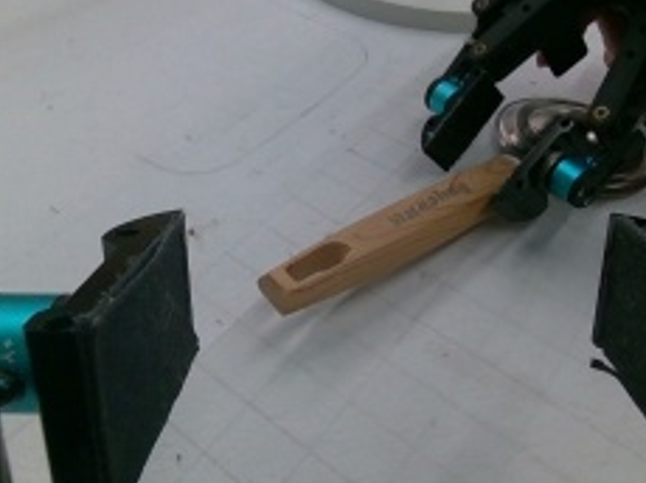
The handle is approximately 19 millimetres in width.
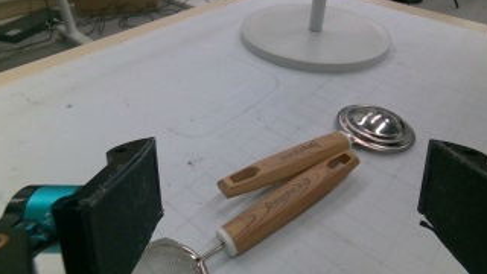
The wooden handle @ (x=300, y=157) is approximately 19 millimetres in width.
